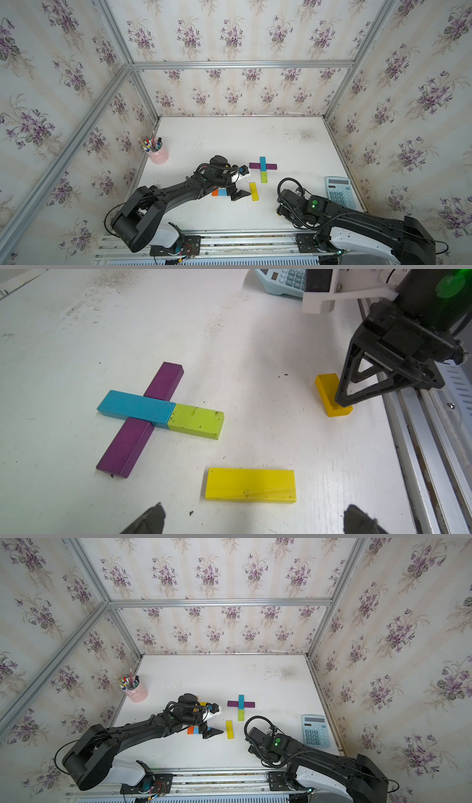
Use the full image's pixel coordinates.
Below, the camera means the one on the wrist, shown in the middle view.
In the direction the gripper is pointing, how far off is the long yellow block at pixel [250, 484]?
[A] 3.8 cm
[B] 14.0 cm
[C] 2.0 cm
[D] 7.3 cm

D

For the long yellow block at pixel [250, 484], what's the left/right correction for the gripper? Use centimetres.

left: 0.4 cm

